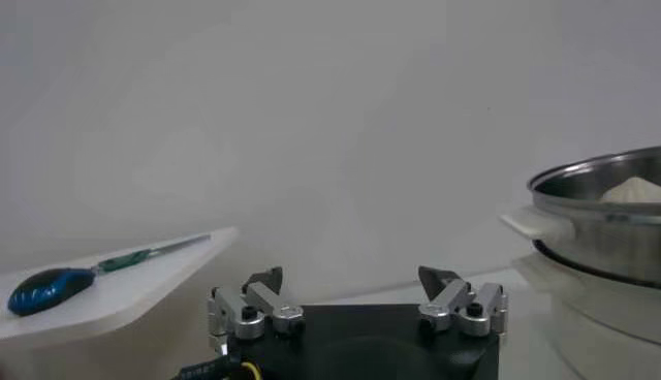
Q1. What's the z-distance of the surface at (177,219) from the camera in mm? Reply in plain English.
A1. That's 687 millimetres.

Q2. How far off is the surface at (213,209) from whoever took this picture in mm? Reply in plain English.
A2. It's about 682 millimetres away.

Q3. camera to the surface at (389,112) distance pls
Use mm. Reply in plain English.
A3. Roughly 641 millimetres.

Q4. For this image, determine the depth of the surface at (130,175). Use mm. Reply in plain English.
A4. Around 673 millimetres.

